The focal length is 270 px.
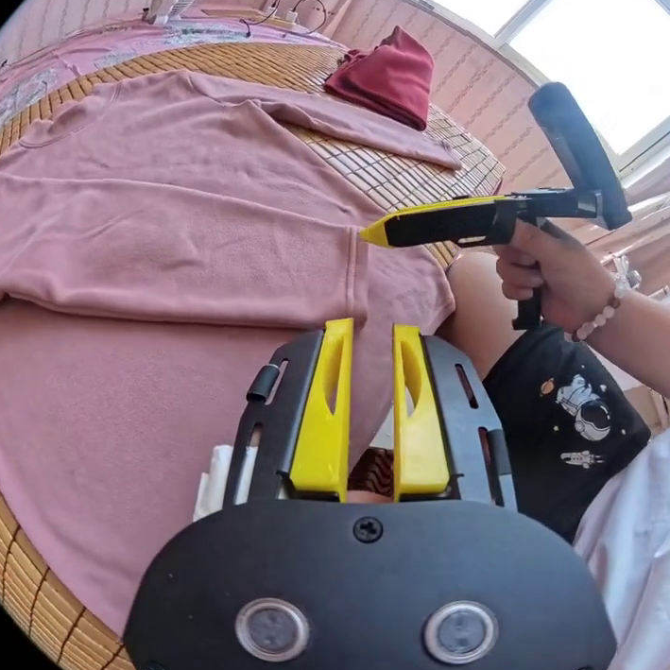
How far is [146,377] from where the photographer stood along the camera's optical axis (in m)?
0.168

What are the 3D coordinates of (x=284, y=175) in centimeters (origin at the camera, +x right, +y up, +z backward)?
(-6.5, 18.6, -28.0)

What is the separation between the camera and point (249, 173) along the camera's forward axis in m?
0.264

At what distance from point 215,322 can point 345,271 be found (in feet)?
0.406

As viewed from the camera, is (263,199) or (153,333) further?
(263,199)

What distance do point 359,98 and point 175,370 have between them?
2.099 feet

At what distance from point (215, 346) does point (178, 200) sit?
144mm

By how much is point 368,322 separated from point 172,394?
177 millimetres

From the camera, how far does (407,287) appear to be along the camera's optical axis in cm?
28.8

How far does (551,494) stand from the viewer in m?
0.161

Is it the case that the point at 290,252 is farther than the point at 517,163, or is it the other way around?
the point at 517,163

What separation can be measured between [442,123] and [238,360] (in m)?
0.906

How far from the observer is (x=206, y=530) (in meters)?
0.048

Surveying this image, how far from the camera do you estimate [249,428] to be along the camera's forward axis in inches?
3.06

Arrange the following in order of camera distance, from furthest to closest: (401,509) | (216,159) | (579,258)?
(216,159) → (579,258) → (401,509)

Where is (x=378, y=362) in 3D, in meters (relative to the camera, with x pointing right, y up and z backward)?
(0.040, -0.026, -0.243)

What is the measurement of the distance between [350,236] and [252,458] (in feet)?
0.786

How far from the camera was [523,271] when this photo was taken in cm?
16.9

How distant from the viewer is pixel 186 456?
162 mm

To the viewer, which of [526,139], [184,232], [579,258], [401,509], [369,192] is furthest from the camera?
[526,139]

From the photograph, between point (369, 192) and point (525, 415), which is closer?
point (525, 415)

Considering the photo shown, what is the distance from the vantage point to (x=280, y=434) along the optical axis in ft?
0.245

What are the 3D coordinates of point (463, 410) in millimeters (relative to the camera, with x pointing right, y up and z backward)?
(39, -24, -75)
